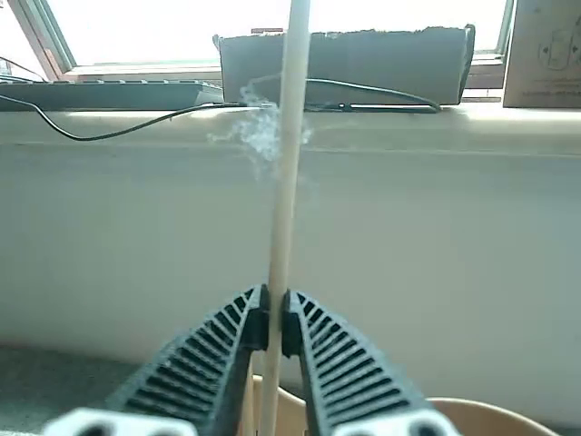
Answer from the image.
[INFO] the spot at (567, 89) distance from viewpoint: 317 mm
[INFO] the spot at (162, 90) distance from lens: 331 mm
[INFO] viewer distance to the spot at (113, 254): 423 mm
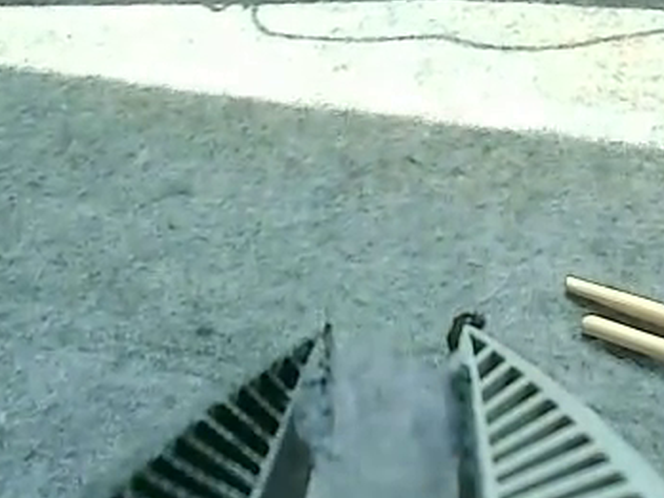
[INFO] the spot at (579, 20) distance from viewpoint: 341 mm
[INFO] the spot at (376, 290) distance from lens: 263 mm
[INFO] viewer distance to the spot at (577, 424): 110 mm
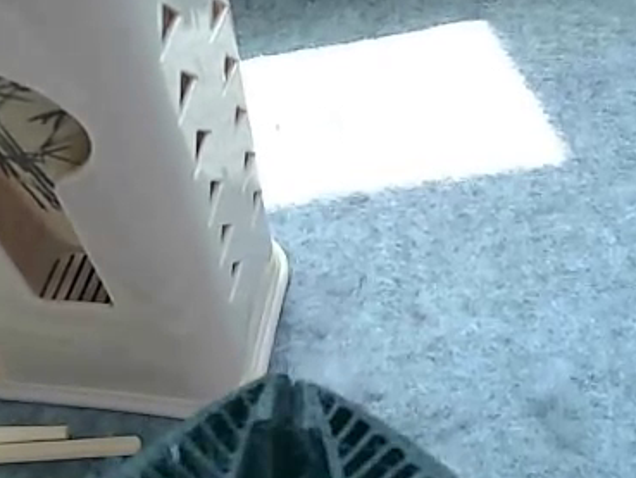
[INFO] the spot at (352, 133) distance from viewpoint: 315 mm
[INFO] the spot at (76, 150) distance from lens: 158 mm
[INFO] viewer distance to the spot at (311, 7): 374 mm
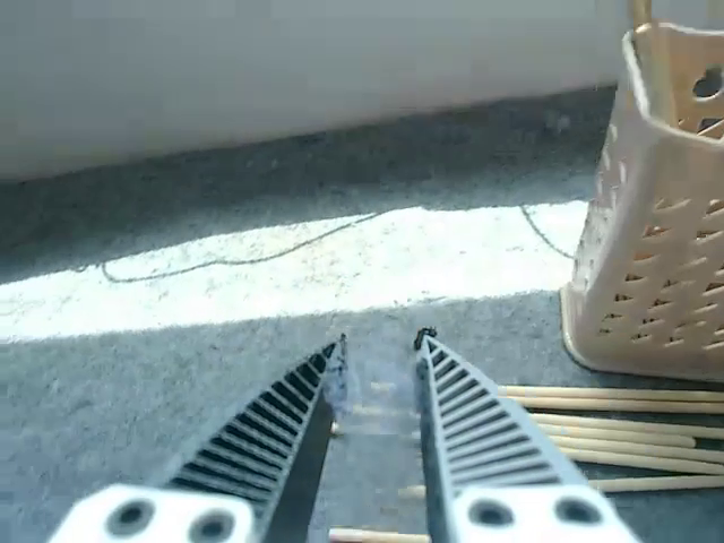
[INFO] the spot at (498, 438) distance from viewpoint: 97 mm
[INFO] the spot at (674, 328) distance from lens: 238 mm
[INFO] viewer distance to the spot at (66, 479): 280 mm
